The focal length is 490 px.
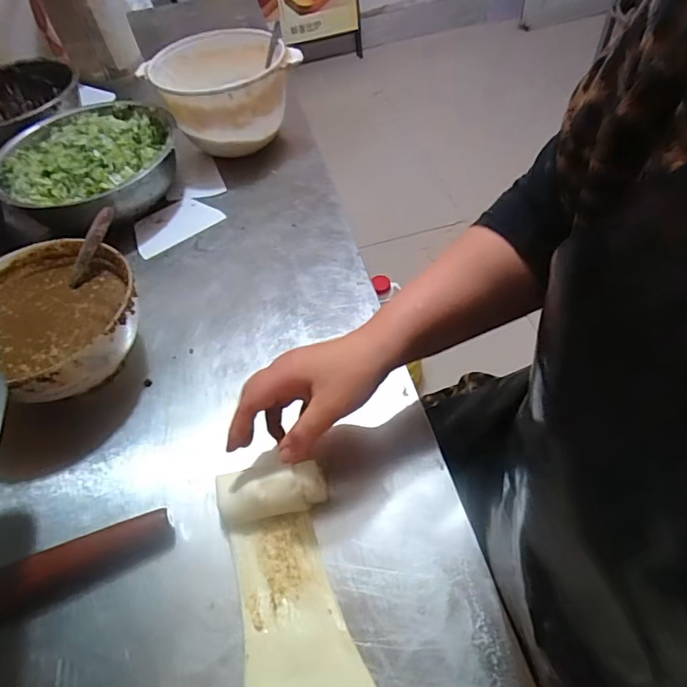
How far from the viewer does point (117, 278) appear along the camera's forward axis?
20.05 inches

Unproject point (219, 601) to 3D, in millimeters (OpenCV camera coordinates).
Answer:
(-94, 196, 369)

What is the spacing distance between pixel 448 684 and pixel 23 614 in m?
0.316

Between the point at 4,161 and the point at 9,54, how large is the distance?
42.3 cm

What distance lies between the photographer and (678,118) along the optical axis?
7.28 inches

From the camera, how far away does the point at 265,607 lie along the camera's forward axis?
1.176ft

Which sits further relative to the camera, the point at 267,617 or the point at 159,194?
the point at 159,194

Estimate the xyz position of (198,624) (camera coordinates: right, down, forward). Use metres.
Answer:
(-0.108, 0.209, 0.363)

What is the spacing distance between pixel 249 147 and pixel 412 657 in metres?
0.669

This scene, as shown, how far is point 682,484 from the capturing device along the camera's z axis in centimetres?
18.4

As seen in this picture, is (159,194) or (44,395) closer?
(44,395)

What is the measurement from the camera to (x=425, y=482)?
405mm

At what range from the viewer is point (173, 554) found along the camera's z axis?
39.1 centimetres

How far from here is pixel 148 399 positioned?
48.2cm

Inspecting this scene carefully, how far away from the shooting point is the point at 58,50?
0.939 m

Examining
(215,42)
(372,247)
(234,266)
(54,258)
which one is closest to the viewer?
(54,258)

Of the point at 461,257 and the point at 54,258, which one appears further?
the point at 54,258

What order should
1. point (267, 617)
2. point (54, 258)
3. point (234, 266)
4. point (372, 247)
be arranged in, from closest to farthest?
point (267, 617), point (54, 258), point (234, 266), point (372, 247)

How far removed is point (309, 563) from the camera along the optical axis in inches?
14.79

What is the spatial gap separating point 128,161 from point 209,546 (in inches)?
20.49

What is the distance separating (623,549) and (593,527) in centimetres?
1.6

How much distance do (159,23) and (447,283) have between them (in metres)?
1.215

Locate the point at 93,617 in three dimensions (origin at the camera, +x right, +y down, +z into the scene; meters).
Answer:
(-0.189, 0.207, 0.369)
